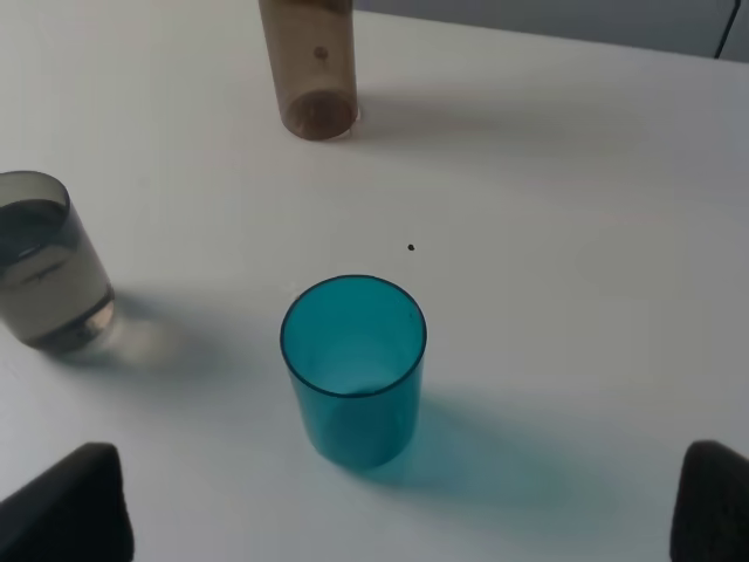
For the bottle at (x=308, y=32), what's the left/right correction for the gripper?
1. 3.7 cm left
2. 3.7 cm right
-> 1
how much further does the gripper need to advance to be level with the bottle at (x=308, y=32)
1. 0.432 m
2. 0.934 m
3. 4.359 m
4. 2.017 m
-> 1
